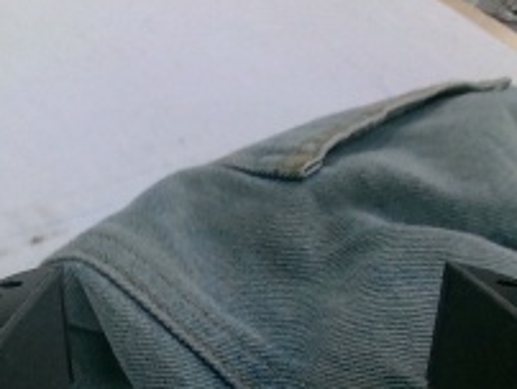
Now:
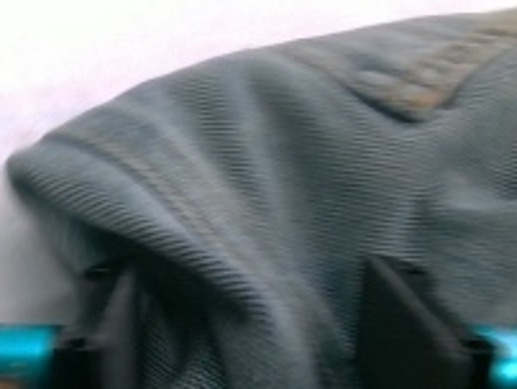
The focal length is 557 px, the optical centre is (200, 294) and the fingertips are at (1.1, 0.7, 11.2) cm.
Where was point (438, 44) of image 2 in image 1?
[323, 128]
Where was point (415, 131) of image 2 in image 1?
[305, 189]
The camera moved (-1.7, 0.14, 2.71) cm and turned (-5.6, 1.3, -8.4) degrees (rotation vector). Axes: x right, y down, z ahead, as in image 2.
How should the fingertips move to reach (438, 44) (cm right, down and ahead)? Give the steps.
Same point in image 1: (323, 128)
Lens distortion: small
With the camera's turn undone = (323, 128) rotated by (5.6, -1.3, 8.4) degrees = (341, 88)
Parallax in x = 341 − 438 = -97 px
Pixels from centre = 341 − 200 = 141 px
Depth = (focal length × move right − pixels from centre × move ahead) ÷ parallax = (557 × (-1.7) − 141 × 2.71) ÷ (-97) = (-946.9 − 382.11) ÷ (-97) = -1329.01 ÷ (-97) = 13.7 cm
Right of the camera = (x − centre x) × depth ÷ focal length = (438 − 200) × 13.7 ÷ 557 = 5.9 cm
Down from the camera = (y − centre y) × depth ÷ focal length = (44 − 294) × 13.7 ÷ 557 = -6.1 cm
From the fingertips = (right, down, depth) − fingertips = (5.9, -6.1, 13.7) − (1.1, 0.7, 11.2) = (4.8, -6.8, 2.5) cm
If I closed now, would that point be between the fingertips? no
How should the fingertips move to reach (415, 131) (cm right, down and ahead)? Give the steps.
Same point in image 1: (305, 189)
Lens distortion: small
With the camera's turn undone = (305, 189) rotated by (5.6, -1.3, 8.4) degrees = (313, 148)
Parallax in x = 313 − 415 = -102 px
Pixels from centre = 313 − 200 = 113 px
Depth = (focal length × move right − pixels from centre × move ahead) ÷ parallax = (557 × (-1.7) − 113 × 2.71) ÷ (-102) = (-946.9 − 306.23) ÷ (-102) = -1253.13 ÷ (-102) = 12.3 cm
Right of the camera = (x − centre x) × depth ÷ focal length = (415 − 200) × 12.3 ÷ 557 = 4.7 cm
Down from the camera = (y − centre y) × depth ÷ focal length = (131 − 294) × 12.3 ÷ 557 = -3.6 cm
From the fingertips = (right, down, depth) − fingertips = (4.7, -3.6, 12.3) − (1.1, 0.7, 11.2) = (3.6, -4.3, 1.1) cm
If I closed now, would that point be between the fingertips? no
